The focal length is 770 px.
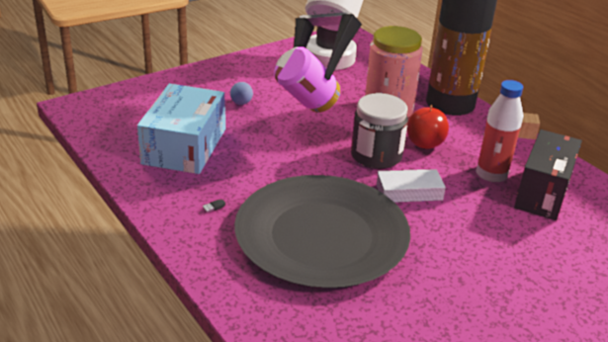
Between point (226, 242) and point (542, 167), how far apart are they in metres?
0.454

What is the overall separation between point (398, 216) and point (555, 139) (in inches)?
10.91

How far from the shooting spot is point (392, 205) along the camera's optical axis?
3.581 feet

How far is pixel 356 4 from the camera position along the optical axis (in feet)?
3.854

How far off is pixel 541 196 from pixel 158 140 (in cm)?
56.1

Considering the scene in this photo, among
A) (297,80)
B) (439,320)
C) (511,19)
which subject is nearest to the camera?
(439,320)

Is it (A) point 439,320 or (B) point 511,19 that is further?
(B) point 511,19

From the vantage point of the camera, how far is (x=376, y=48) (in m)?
1.254

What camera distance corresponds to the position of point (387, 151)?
1169 mm

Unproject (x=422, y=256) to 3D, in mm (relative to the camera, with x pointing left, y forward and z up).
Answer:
(-159, 1031, -114)

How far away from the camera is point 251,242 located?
1.015 m

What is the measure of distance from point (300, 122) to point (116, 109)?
1.028 ft

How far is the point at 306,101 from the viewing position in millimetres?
1148

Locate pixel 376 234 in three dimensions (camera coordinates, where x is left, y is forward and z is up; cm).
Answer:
(-9.9, 105.4, -8.7)

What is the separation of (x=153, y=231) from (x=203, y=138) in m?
0.175

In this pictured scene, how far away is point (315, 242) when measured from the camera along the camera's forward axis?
40.81 inches

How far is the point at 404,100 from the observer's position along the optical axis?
4.222 feet

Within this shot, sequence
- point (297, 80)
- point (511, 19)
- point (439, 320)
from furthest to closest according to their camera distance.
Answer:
point (511, 19)
point (297, 80)
point (439, 320)

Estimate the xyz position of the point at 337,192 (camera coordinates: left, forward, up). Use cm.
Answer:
(-4.9, 112.1, -3.1)

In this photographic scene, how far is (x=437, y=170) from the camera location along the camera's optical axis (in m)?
1.199

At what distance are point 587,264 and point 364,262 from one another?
303 mm

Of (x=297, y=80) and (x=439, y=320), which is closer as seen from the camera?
(x=439, y=320)
